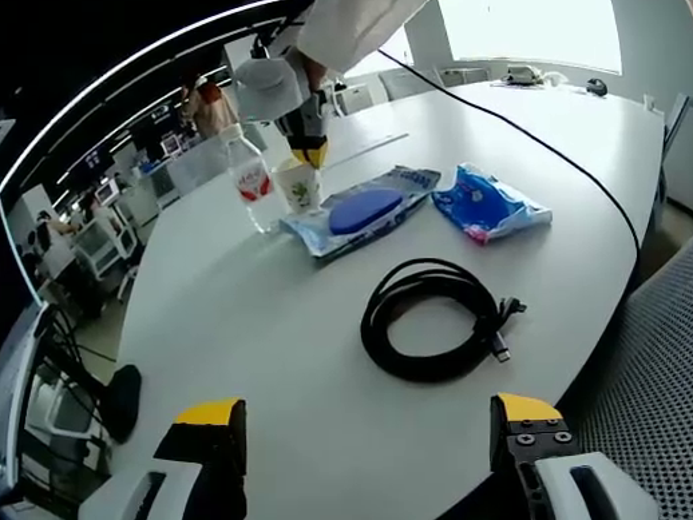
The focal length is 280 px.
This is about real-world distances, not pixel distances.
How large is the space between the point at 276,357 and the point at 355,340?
0.245ft

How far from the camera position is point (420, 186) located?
0.382m

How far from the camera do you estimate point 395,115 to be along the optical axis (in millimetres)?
892

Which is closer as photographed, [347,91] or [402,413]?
[402,413]

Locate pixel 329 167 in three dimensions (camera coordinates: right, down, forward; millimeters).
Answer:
(-38, -202, 597)

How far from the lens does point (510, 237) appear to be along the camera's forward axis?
0.866 feet

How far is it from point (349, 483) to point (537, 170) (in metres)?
0.469

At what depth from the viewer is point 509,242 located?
259 millimetres

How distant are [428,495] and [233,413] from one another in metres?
0.123

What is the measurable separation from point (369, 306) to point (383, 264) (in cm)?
6.7

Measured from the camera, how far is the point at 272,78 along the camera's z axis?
0.763 ft

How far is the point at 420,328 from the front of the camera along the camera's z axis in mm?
217

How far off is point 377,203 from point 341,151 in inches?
14.46

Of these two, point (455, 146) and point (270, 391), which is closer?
point (270, 391)

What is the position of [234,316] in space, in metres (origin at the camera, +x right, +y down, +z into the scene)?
(-0.129, 0.062, 0.303)

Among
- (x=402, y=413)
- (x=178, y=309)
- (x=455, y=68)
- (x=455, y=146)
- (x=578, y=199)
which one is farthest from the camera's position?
(x=455, y=68)

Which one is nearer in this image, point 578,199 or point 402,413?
point 402,413

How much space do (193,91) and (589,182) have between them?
282.8 centimetres

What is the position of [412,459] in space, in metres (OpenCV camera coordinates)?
(0.039, 0.123, 0.140)

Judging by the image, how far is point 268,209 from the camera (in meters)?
0.405

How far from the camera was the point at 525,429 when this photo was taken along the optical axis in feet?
0.222

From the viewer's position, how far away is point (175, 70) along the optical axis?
3.984 m

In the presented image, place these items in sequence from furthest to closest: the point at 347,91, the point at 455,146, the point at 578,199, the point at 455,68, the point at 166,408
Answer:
1. the point at 347,91
2. the point at 455,68
3. the point at 455,146
4. the point at 578,199
5. the point at 166,408
